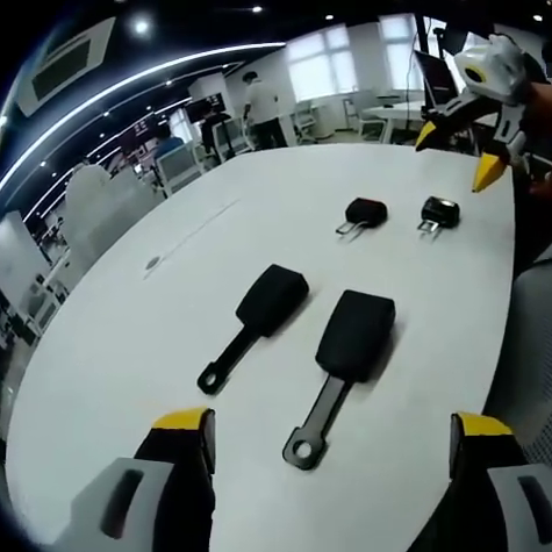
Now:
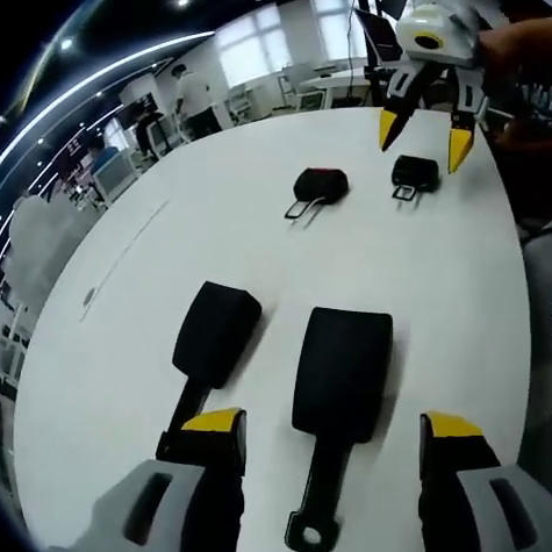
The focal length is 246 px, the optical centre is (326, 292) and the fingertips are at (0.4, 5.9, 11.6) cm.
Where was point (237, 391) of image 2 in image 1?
[279, 340]
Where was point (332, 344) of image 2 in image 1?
[353, 311]
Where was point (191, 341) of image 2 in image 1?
[255, 299]
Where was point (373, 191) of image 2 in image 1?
[405, 222]
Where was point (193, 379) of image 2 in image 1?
[249, 326]
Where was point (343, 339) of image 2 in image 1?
[360, 310]
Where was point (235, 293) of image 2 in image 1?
[293, 275]
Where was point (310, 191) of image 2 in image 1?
[357, 215]
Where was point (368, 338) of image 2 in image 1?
[377, 310]
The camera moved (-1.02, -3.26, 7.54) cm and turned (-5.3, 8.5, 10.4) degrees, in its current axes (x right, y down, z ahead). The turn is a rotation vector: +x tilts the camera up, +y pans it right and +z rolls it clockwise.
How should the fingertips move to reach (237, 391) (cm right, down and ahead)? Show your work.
In image 1: (279, 340)
Lens distortion: too large to triangulate
Depth by eye: about 15.1 cm
Right of the camera: about -6.1 cm
Down from the camera: about 6.7 cm
From the fingertips = (right, down, depth) - fingertips = (-6.1, 6.7, 15.1) - (0.4, 5.9, 11.6) = (-6.5, 0.8, 3.5) cm
If I closed now, would that point be between the fingertips? no
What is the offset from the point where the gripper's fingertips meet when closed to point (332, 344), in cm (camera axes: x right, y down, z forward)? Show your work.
In image 1: (353, 311)
Lens distortion: small
With the camera's turn undone = (353, 311) rotated by (5.3, -8.5, -10.4) degrees = (317, 286)
Shift in y = 286 - 344 = -58 px
Pixels from centre = 286 - 292 = -6 px
Depth = (focal length * move down - pixels from centre * move ahead) / shift = (246 * (-3.26) - (-6) * 7.54) / (-58) = (-801.96 - (-45.24)) / (-58) = -756.72 / (-58) = 13.0 cm
Right of the camera = (x - centre x) * depth / focal length = (332 - 326) * 13.0 / 246 = 0.3 cm
Down from the camera = (y - centre y) * depth / focal length = (344 - 292) * 13.0 / 246 = 2.7 cm
From the fingertips = (right, down, depth) - fingertips = (0.3, 2.7, 13.0) - (0.4, 5.9, 11.6) = (-0.1, -3.2, 1.4) cm
If I closed now, would that point be between the fingertips? no
